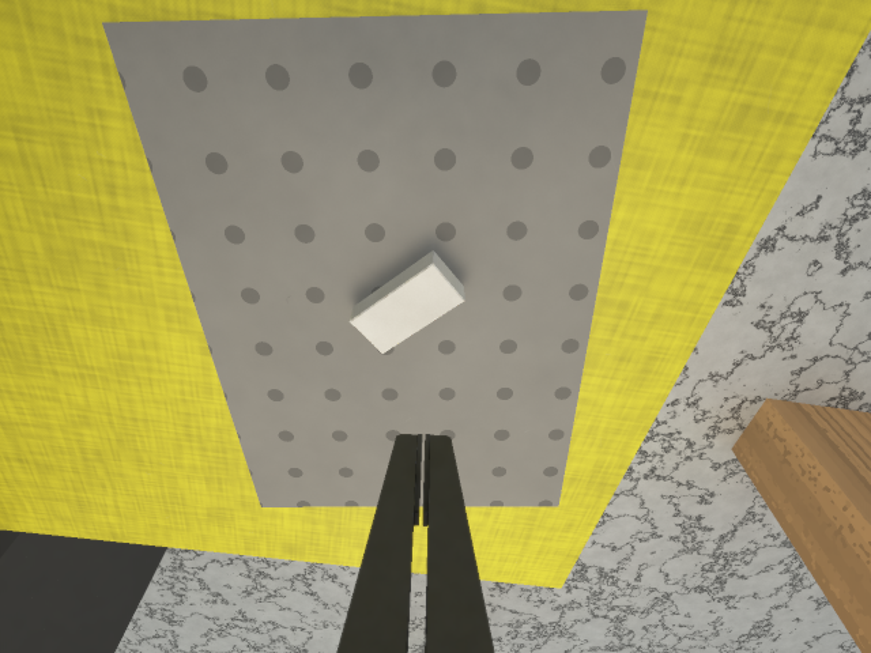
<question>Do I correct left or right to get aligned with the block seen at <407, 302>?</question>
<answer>left</answer>
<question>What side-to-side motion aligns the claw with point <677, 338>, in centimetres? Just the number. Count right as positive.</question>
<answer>14.8</answer>
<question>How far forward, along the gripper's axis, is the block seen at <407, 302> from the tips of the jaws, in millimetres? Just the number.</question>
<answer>117</answer>
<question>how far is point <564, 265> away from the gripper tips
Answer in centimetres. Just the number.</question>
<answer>15.3</answer>
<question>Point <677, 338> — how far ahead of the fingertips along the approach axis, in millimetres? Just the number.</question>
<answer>134</answer>
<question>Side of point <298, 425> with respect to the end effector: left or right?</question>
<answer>left</answer>
